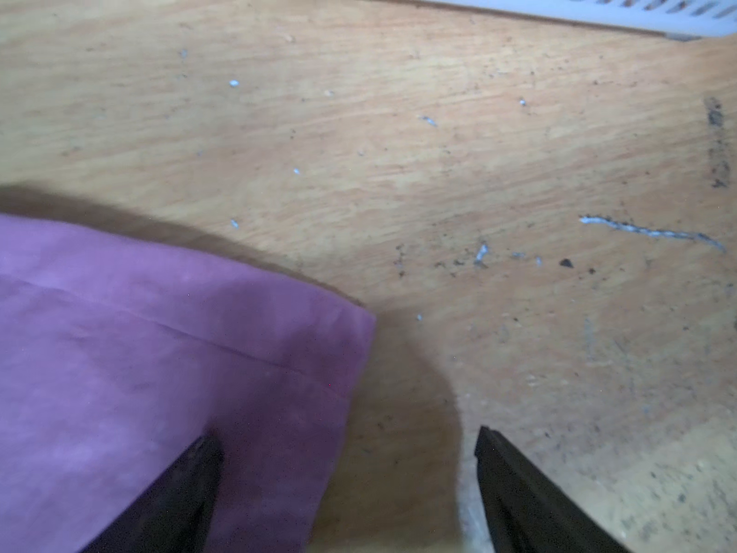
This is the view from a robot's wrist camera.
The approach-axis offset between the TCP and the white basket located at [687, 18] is 0.103 m.
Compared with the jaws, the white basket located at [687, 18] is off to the right.
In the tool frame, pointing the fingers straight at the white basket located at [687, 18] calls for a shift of 0.148 m right and 0.121 m up.
